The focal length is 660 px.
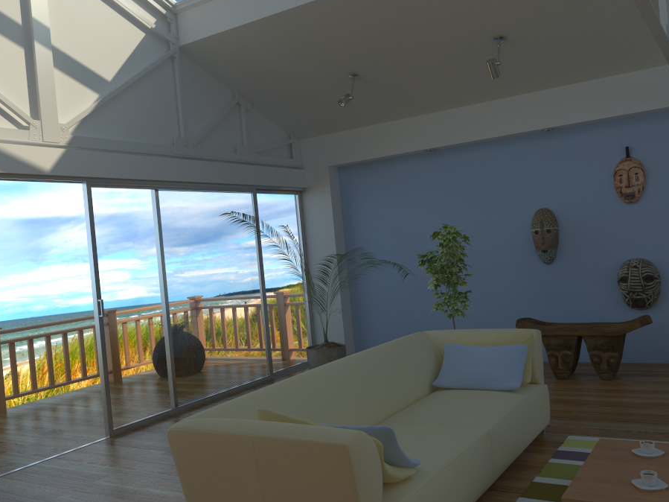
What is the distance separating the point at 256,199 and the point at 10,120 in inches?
104

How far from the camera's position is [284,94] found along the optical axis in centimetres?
661

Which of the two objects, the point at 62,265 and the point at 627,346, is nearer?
the point at 627,346

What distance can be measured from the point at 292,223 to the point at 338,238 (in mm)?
548

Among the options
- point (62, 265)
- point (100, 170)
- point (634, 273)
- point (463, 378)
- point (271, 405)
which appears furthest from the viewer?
point (62, 265)

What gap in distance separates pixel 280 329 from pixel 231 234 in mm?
1252

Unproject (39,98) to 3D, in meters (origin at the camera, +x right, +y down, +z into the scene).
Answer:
(-2.14, -1.10, 4.77)

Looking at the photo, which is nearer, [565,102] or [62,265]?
[565,102]

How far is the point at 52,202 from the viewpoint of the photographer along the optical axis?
36.7 ft

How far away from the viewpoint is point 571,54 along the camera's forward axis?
217 inches

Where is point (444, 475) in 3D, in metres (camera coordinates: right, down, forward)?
(0.46, 0.93, 2.74)

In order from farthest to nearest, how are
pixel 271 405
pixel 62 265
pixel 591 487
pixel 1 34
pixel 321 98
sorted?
pixel 62 265 → pixel 321 98 → pixel 1 34 → pixel 271 405 → pixel 591 487

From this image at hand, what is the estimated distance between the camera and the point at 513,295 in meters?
6.51

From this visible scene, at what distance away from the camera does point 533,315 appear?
6.41 m

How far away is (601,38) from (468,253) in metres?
2.40

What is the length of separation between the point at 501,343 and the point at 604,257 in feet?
8.05

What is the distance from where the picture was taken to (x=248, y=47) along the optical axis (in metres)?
5.91

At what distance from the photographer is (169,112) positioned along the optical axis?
5919 mm

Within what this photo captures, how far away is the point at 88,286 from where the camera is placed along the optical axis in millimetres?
11425

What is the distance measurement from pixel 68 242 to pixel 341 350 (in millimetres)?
6984

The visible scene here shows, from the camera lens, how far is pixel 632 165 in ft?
19.1

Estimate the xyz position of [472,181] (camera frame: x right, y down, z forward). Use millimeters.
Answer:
(1395, -705, 6674)

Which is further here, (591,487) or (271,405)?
(271,405)
